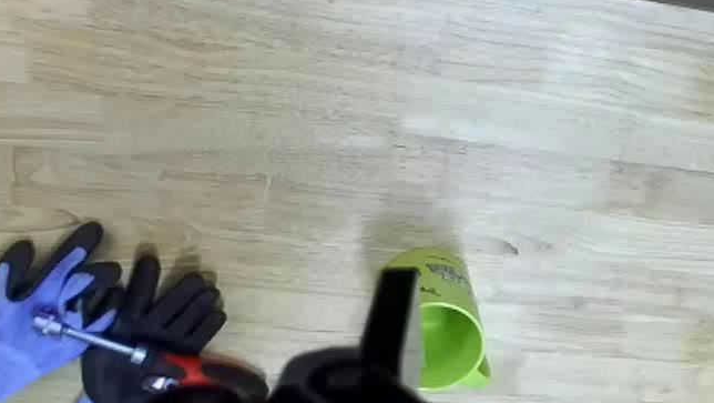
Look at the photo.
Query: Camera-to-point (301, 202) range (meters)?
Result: around 0.706 m
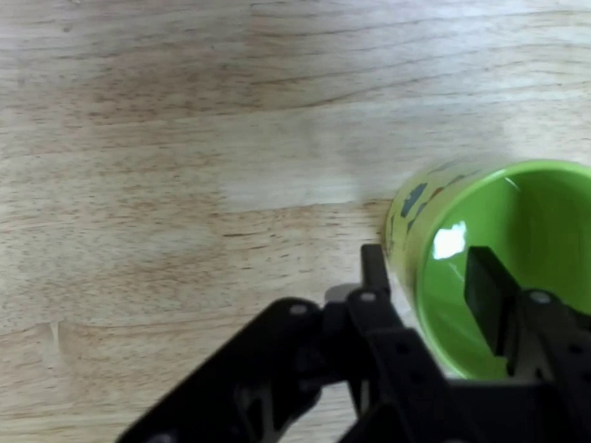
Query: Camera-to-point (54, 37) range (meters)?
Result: around 0.246 m
